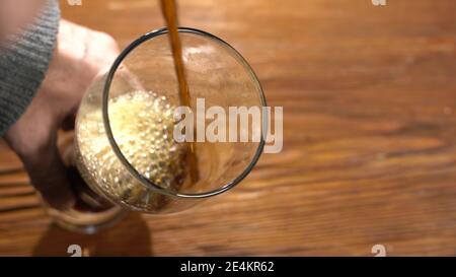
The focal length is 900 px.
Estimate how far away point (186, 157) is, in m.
0.414
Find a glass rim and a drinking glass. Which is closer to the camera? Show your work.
Glass rim: pixel (121, 153), depth: about 37.3 cm
Drinking glass: pixel (153, 149), depth: about 41.6 cm
Comparison: 37.3 < 41.6
Closer to the camera: glass rim
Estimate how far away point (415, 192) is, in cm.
51.2
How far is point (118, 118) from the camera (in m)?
0.413
